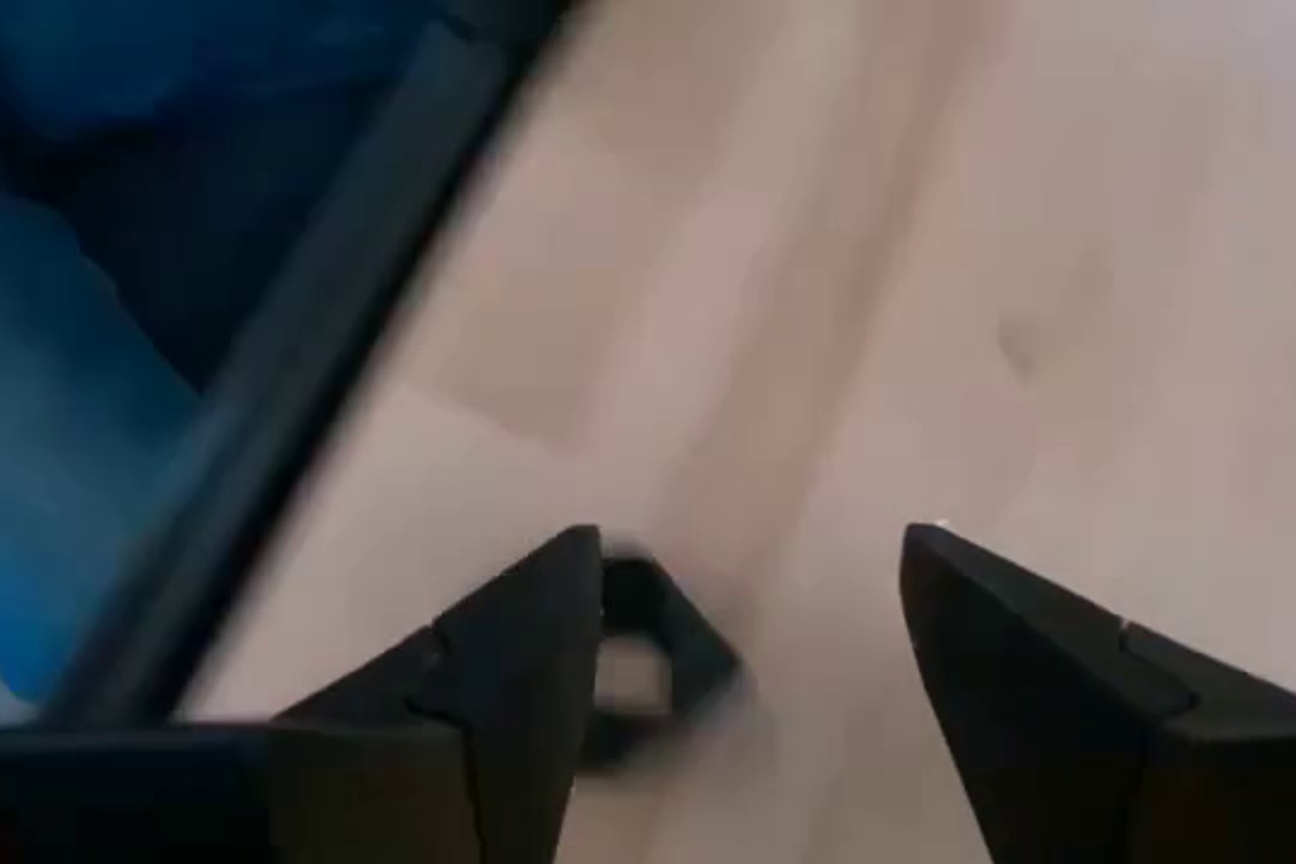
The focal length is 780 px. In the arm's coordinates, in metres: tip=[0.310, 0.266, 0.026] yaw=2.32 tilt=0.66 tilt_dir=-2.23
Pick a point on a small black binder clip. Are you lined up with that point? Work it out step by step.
Small black binder clip: pixel (639, 654)
Spot straight below the gripper: (772, 589)
Offset right in the picture ≈ -0.024 m
Offset up in the picture ≈ -0.011 m
Picture right, in the arm's axes = (cos(yaw), sin(yaw)) = (cos(2.32), sin(2.32)) = (-0.681, 0.732)
Picture up, in the arm's axes = (-sin(yaw), cos(yaw)) = (-0.732, -0.681)
Move = offset right * picture right + offset up * picture up = -0.024 * (-0.681, 0.732) + (-0.011) * (-0.732, -0.681) = (0.024, -0.010) m
New position = tip + move = (0.310, 0.266) + (0.024, -0.010) = (0.334, 0.256) m
Length of the move = sqrt(0.024^2 + (-0.010)^2) = 0.026 m
Lined up (within 0.02 m)? 0.026 >= 0.02, so no
